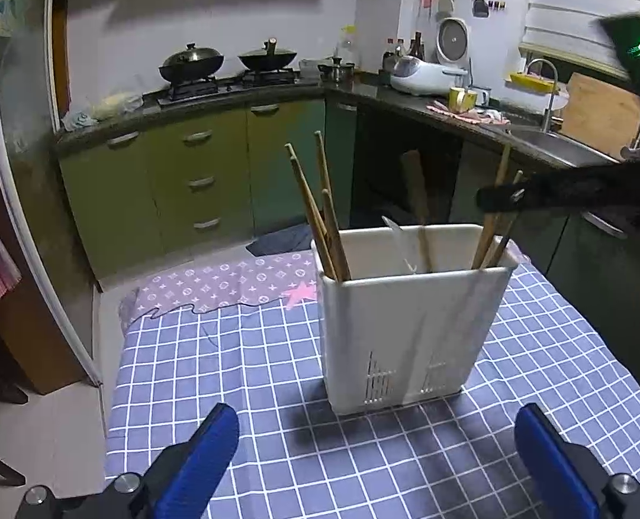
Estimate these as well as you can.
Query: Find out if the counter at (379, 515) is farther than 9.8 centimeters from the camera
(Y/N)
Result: Y.
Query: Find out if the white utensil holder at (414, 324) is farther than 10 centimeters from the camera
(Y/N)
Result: Y.
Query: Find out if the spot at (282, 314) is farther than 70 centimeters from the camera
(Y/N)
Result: N.
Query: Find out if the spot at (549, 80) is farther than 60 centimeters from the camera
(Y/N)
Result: Y.
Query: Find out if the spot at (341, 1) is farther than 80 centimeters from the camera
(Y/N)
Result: Y.
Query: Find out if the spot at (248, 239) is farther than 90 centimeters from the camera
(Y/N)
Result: Y.
